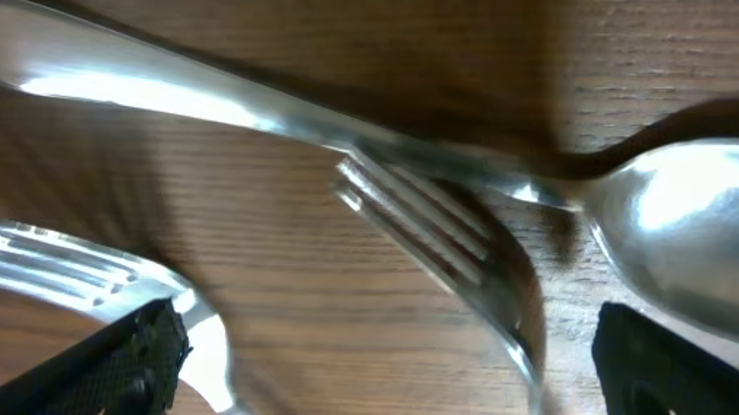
* **gripper centering move for the spoon:** Right 7 cm, then up 2 cm
* **the spoon along-axis offset from the jaw tips:** 1 cm
* **the metal fork near (462,250) from gripper fingertips:** 2 cm
